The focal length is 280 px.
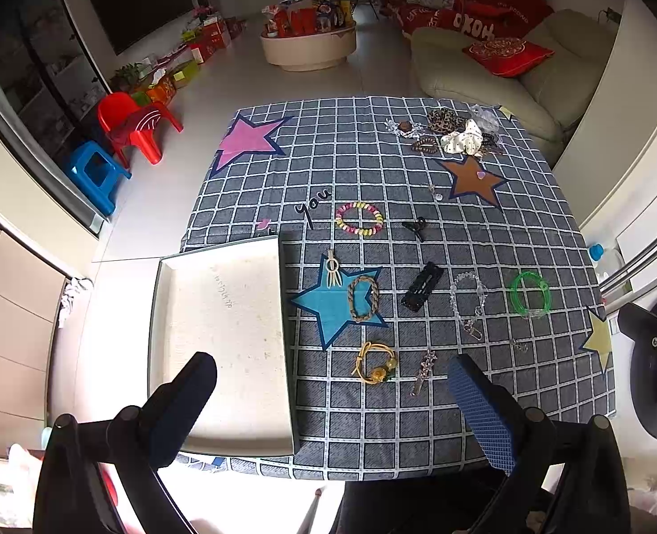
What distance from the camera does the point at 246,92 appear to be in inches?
67.49

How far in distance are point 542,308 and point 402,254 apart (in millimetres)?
244

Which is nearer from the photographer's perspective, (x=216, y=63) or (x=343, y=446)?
(x=343, y=446)

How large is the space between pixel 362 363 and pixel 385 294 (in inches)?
3.82

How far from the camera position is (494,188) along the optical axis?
43.4cm

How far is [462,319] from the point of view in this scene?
0.338 metres

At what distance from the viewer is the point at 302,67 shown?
1.742 metres

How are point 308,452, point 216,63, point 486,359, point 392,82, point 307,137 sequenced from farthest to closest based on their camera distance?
point 216,63 → point 392,82 → point 307,137 → point 486,359 → point 308,452

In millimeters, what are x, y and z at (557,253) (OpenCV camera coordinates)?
(404, -27, 363)

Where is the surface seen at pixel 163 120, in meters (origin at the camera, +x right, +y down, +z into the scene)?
(-1.356, -1.219, 1.737)

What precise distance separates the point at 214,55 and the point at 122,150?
6.499 ft

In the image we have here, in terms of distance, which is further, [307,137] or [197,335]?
[307,137]

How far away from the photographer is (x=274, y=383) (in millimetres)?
320

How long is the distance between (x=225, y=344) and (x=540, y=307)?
0.467 m

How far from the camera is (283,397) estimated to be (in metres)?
0.311

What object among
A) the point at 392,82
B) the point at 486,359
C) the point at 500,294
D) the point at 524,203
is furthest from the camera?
the point at 392,82

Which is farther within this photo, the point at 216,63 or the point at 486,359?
the point at 216,63

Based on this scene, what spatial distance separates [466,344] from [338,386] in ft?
0.577

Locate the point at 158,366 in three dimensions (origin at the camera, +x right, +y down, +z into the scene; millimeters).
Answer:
(-247, 142, 328)

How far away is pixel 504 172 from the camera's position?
1.479 ft

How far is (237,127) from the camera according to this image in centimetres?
58.6

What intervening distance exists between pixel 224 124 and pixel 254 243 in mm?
1564

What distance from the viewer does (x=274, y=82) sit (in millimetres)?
1750
